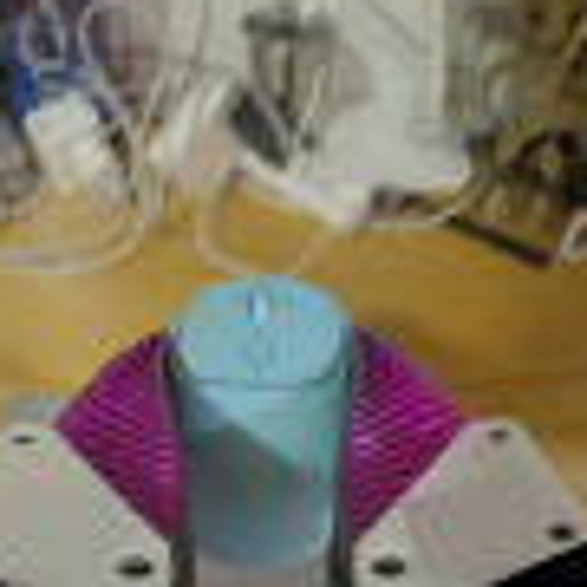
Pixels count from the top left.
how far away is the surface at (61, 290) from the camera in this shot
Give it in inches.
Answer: 16.5in
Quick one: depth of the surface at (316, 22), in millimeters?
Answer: 473mm
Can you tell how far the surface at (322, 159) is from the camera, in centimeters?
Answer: 47.4cm
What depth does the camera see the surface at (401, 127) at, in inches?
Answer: 21.9in
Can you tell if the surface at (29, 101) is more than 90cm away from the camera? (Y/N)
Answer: N
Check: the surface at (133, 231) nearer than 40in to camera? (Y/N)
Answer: Y
